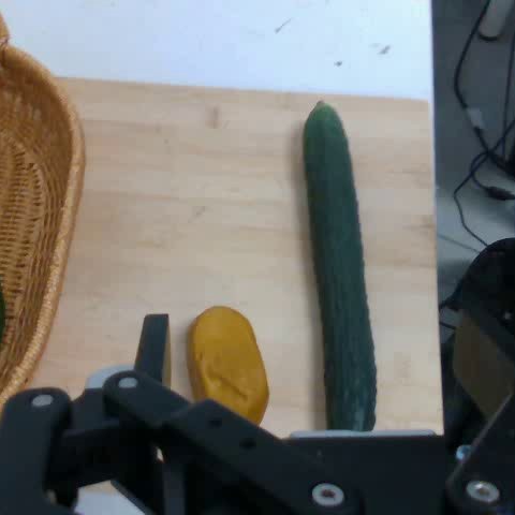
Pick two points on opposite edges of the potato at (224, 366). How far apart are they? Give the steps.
True span ≈ 5.1 cm
Opposite edges: (189, 372), (263, 361)
Span in the image = √((263 − 189)² + (372 − 361)²) = 75 px
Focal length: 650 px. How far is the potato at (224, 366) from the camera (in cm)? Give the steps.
Distance = focal length × true span ÷ span in the image = 650 × 5.1 ÷ 75 = 44.2 cm
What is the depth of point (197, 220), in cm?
53.5
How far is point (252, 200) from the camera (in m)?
0.542
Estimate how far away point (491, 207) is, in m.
1.443
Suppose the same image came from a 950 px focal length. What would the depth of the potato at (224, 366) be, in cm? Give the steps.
Distance = focal length × true span ÷ span in the image = 950 × 5.1 ÷ 75 = 64.6 cm
